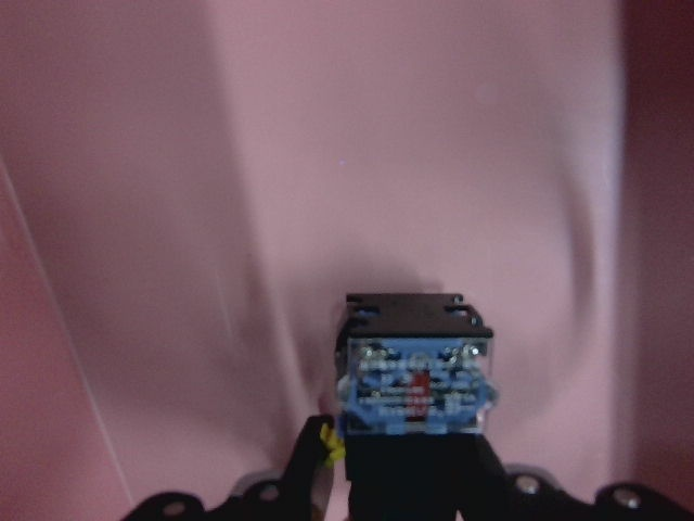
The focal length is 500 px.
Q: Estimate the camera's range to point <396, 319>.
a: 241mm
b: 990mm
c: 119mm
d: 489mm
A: c
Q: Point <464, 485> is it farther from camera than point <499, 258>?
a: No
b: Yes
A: a
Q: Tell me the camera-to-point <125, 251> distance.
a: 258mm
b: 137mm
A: b
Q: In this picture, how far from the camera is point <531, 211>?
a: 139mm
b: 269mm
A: a
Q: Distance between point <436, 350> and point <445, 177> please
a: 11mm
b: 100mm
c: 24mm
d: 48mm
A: d
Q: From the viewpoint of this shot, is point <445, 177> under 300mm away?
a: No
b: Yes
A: b
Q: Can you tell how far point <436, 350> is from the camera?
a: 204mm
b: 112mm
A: b
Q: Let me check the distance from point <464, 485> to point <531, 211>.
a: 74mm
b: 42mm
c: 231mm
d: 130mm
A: a
